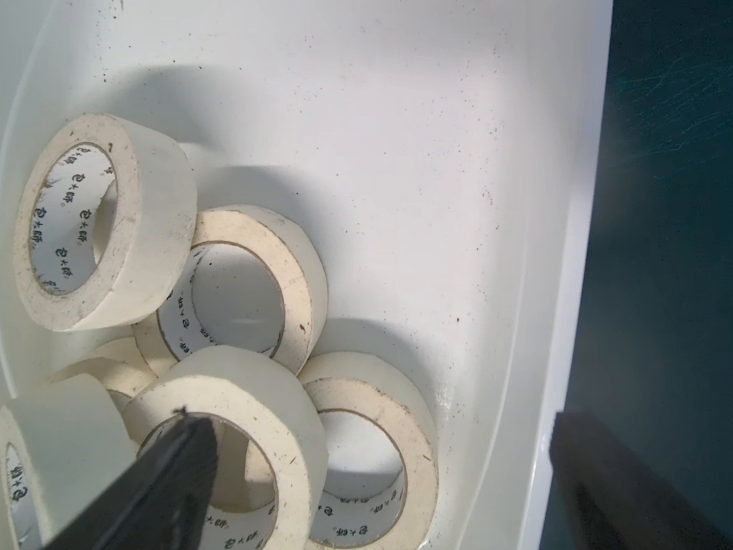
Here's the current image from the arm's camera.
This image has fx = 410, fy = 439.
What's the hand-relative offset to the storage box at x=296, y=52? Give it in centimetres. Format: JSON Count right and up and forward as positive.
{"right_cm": -5.2, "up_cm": 5.8, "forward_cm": 22.1}
